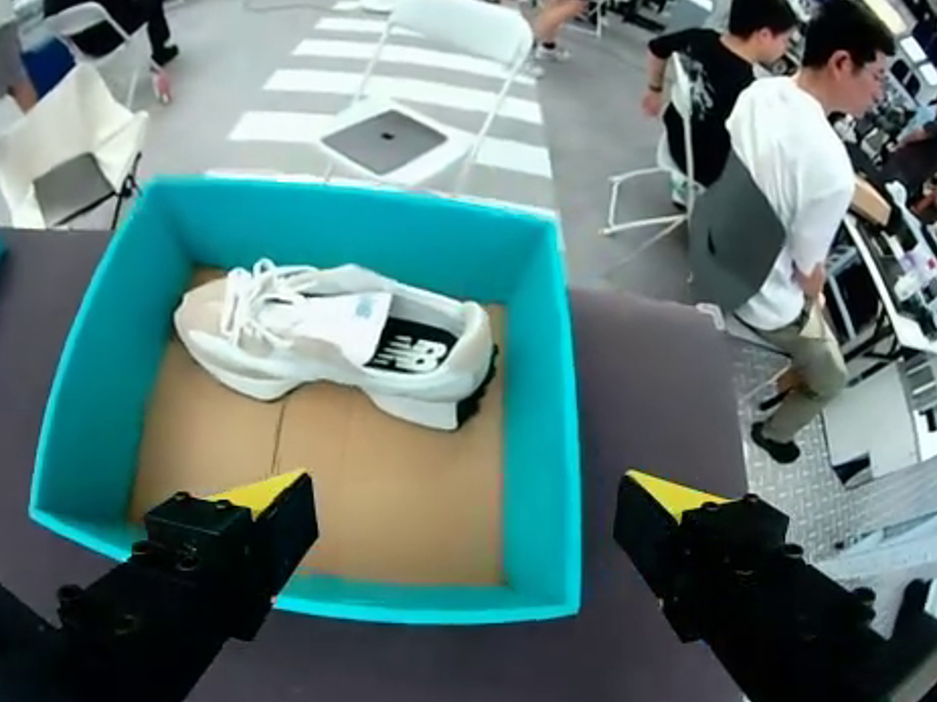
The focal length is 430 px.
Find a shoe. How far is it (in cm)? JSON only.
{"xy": [336, 340], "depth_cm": 29.3}
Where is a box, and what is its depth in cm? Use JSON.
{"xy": [545, 431], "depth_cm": 29.8}
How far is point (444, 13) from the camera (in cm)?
95.1
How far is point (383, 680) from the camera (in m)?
0.264
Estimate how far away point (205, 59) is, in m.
1.896
